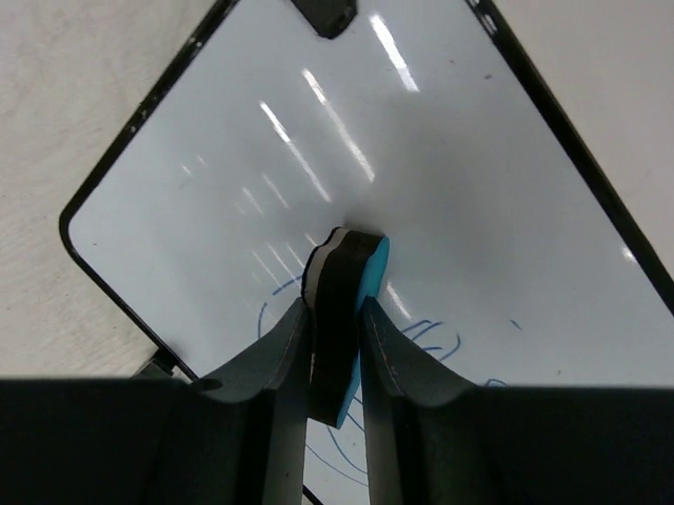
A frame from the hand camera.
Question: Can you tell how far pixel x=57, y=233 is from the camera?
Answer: Approximately 22.6 cm.

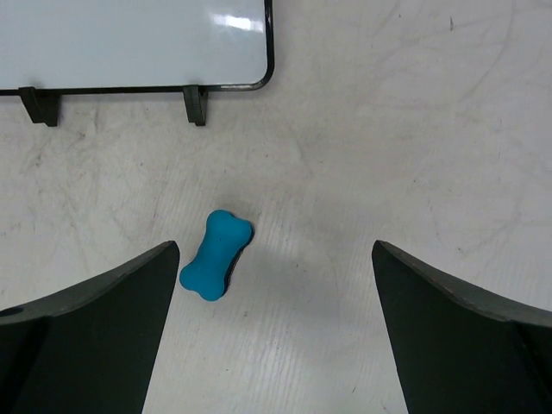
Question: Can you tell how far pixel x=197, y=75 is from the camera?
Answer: Approximately 28.1 cm.

